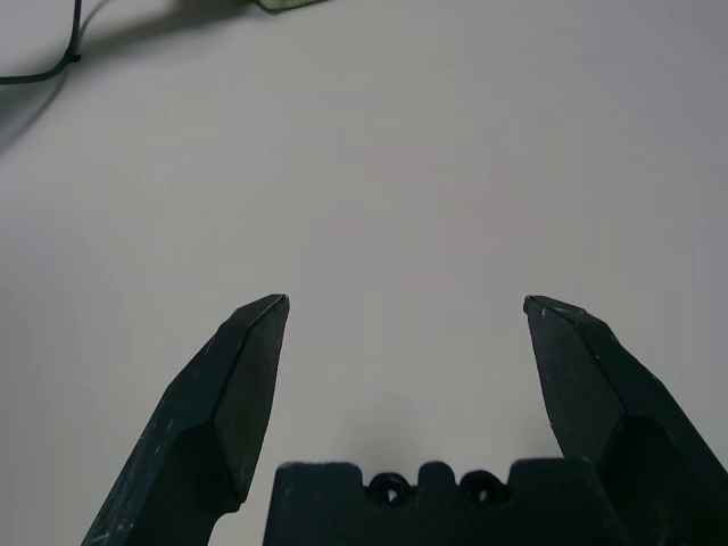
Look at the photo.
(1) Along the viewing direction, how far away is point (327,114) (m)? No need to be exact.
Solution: around 0.35 m
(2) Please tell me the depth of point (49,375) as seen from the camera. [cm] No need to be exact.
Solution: around 23 cm
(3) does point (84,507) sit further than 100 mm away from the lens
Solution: yes
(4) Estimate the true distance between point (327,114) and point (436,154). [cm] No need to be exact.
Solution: around 9 cm
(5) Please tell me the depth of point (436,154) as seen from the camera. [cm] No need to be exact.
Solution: around 32 cm
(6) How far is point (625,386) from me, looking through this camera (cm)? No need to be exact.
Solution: around 8 cm
